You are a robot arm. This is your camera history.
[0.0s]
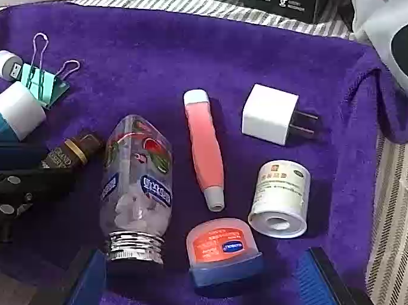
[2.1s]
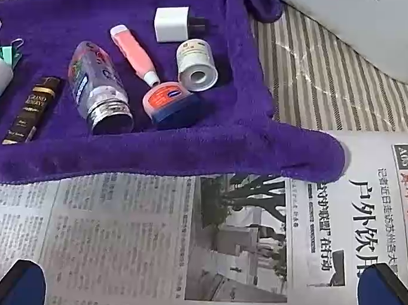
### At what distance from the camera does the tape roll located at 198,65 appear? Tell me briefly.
26.1 centimeters.

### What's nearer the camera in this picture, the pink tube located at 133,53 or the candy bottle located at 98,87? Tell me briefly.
The candy bottle is in front.

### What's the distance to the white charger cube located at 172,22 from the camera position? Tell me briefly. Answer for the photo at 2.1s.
That's 29.7 centimeters.

